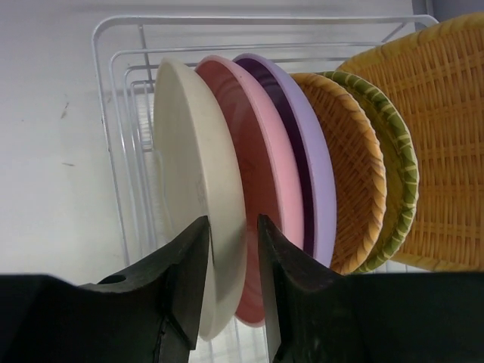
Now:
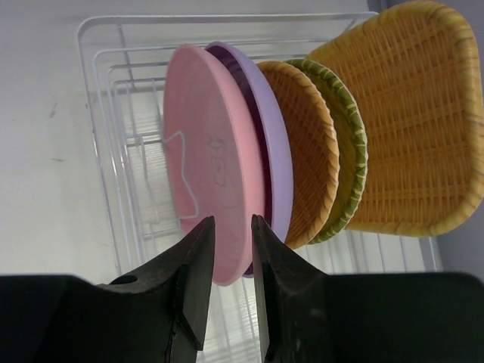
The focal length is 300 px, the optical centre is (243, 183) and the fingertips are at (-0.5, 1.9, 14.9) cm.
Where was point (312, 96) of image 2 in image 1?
[360, 122]
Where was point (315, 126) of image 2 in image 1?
[359, 156]
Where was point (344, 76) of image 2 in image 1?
[387, 89]
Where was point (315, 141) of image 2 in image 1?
[357, 173]
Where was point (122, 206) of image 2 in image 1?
[135, 215]
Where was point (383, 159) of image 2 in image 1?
[425, 186]
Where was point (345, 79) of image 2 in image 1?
[389, 92]
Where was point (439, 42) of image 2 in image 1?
out of view
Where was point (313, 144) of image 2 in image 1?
[354, 174]
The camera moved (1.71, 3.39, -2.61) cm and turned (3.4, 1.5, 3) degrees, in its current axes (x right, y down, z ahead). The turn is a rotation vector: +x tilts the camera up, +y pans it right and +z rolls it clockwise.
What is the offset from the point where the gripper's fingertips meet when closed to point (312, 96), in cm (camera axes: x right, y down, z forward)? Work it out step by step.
In image 1: (360, 122)
Lens distortion: small
Without the rotation = (360, 122) rotated by (-3.4, -1.5, -3) degrees = (347, 135)
Disparity in y = 135 − 96 = 39 px
Pixels from centre = 135 − 183 = -48 px
Depth = (focal length × move down − pixels from centre × move ahead) ÷ disparity = (300 × 3.39 − (-48) × (-2.61)) ÷ 39 = (1017 − 125.28) ÷ 39 = 891.72 ÷ 39 = 22.9 cm
Right of the camera = (x − centre x) × depth ÷ focal length = (312 − 243) × 22.9 ÷ 300 = 5.3 cm
Down from the camera = (y − centre y) × depth ÷ focal length = (96 − 183) × 22.9 ÷ 300 = -6.6 cm
From the fingertips = (right, down, depth) − fingertips = (5.3, -6.6, 22.9) − (-0.5, 1.9, 14.9) = (5.8, -8.5, 8.0) cm
Between the fingers? no
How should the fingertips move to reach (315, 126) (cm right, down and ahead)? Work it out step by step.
In image 1: (359, 156)
Lens distortion: small
Without the rotation = (359, 156) rotated by (-3.4, -1.5, -3) degrees = (349, 168)
Disparity in y = 168 − 126 = 42 px
Pixels from centre = 168 − 183 = -15 px
Depth = (focal length × move down − pixels from centre × move ahead) ÷ disparity = (300 × 3.39 − (-15) × (-2.61)) ÷ 42 = (1017 − 39.15) ÷ 42 = 977.85 ÷ 42 = 23.3 cm
Right of the camera = (x − centre x) × depth ÷ focal length = (315 − 243) × 23.3 ÷ 300 = 5.6 cm
Down from the camera = (y − centre y) × depth ÷ focal length = (126 − 183) × 23.3 ÷ 300 = -4.4 cm
From the fingertips = (right, down, depth) − fingertips = (5.6, -4.4, 23.3) − (-0.5, 1.9, 14.9) = (6.1, -6.3, 8.4) cm
Between the fingers? no
